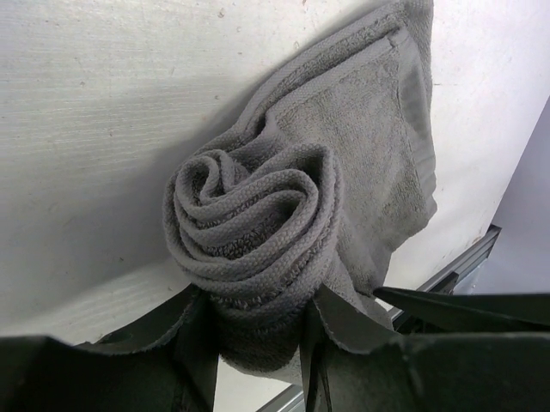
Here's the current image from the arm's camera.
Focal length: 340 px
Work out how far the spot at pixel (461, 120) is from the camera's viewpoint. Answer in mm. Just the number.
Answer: 322
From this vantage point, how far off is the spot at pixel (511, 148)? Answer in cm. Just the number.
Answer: 49.1
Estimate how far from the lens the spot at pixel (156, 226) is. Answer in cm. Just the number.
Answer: 14.5
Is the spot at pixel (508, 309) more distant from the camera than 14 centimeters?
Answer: Yes.
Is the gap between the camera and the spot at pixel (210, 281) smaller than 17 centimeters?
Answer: Yes.
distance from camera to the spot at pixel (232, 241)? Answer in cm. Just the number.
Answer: 11.3
